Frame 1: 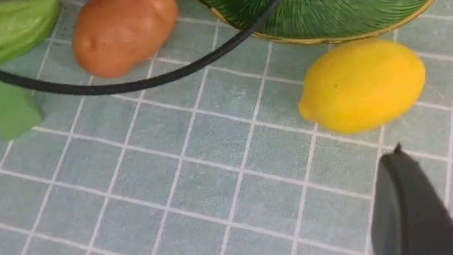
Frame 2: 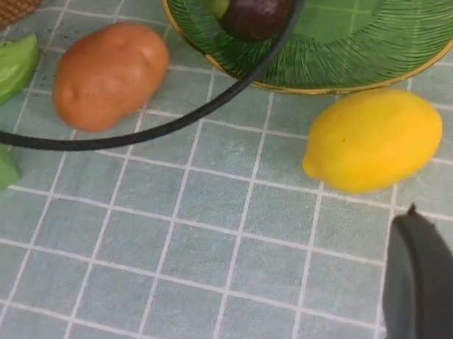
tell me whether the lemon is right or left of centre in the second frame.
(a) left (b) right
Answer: (b) right
